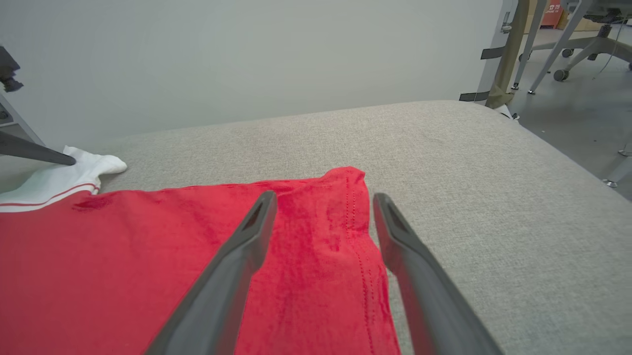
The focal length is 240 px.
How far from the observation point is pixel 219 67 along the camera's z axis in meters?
0.510

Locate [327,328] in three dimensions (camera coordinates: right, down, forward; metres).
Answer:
(0.007, 0.086, 0.135)

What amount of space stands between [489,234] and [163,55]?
60.8cm

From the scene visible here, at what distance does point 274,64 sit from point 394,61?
0.253 m

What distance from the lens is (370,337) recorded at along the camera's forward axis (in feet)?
0.430

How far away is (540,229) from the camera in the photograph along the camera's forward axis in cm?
17.9

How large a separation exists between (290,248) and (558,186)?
0.825 ft

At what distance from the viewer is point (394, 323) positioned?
139 millimetres

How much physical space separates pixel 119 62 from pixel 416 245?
650 millimetres

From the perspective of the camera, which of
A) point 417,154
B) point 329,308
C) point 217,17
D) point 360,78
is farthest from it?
point 360,78

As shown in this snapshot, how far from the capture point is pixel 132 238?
197 millimetres

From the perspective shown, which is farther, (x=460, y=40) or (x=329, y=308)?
(x=460, y=40)

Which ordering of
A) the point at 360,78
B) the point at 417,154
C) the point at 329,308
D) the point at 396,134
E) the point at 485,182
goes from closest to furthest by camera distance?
the point at 329,308 < the point at 485,182 < the point at 417,154 < the point at 396,134 < the point at 360,78

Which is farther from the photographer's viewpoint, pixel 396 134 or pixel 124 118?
pixel 124 118

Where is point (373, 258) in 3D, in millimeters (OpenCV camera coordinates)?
(38, 54, 160)

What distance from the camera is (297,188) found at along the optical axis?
20.6 cm

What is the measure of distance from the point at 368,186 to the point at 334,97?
38.1 cm

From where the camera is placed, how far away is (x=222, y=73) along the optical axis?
519mm

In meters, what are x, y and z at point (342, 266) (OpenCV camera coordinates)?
(0.018, 0.059, 0.157)

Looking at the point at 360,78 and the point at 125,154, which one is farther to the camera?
the point at 360,78

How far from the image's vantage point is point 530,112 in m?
1.089

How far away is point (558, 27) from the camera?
2.287 m

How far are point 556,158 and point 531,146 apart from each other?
0.027 meters
